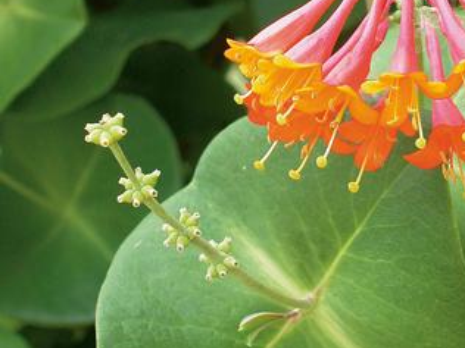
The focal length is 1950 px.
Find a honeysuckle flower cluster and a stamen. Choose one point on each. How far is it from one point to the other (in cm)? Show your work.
Honeysuckle flower cluster: at (418, 68), depth ≈ 40.6 cm
Stamen: at (331, 138), depth ≈ 40.5 cm
Gap across the image ≈ 2.3 cm
Depth gap = 40.6 − 40.5 = 0.1 cm
Total distance = √(gap across the image² + depth gap²) = √(2.3² + 0.1²) = 2.3 cm
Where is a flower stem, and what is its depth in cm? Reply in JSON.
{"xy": [199, 240], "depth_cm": 39.8}
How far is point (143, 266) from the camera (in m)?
0.430
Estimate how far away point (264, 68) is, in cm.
39.4
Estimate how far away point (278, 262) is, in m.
0.440
